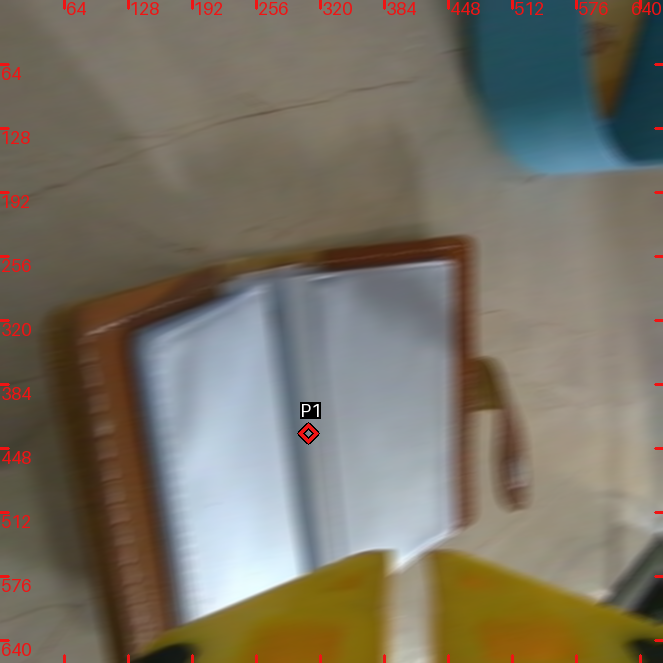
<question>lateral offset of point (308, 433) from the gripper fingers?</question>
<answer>left 25mm</answer>
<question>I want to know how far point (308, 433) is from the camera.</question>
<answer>148mm</answer>
